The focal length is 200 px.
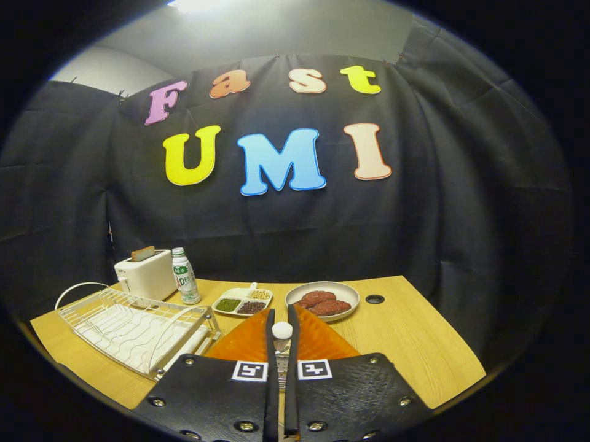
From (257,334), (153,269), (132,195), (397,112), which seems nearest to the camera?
(257,334)

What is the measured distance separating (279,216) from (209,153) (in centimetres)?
41.9

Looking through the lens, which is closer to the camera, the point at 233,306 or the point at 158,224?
the point at 233,306

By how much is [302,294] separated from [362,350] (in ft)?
0.936

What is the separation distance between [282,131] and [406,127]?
535 millimetres

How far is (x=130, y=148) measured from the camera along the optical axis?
715mm

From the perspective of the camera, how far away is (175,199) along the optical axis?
0.755 meters

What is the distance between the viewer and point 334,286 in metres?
0.576

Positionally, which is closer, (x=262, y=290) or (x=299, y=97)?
(x=262, y=290)

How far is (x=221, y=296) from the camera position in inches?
21.01

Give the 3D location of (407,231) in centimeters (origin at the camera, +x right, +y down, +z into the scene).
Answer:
(46.3, 4.5, 73.5)

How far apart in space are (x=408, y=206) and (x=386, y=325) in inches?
21.94

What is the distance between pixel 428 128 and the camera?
63.7 cm

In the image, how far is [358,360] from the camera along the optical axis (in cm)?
6.3

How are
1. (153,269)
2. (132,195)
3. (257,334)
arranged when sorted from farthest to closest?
1. (132,195)
2. (153,269)
3. (257,334)

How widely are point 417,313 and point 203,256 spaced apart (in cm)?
80.8

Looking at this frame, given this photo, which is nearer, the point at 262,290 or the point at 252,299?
the point at 252,299

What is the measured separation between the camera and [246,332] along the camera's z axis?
96mm

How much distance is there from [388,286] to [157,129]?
4.031 ft

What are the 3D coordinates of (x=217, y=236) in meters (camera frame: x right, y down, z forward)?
(-0.313, 0.071, 0.774)

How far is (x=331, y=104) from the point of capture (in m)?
0.708

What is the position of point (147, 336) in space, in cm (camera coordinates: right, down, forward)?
(-32.8, 29.6, 28.4)

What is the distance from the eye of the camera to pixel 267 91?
0.704 m
